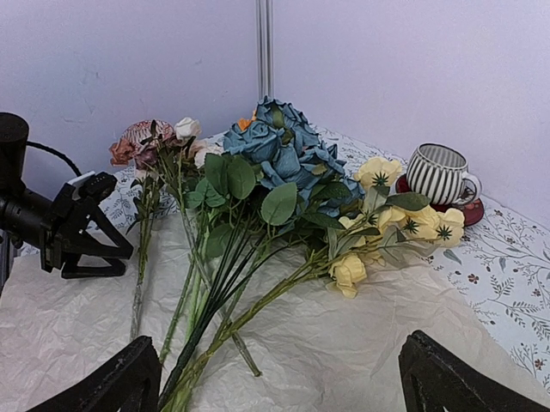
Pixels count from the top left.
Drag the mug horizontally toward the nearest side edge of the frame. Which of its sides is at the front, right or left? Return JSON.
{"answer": "right"}

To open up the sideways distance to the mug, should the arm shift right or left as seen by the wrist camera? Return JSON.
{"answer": "left"}

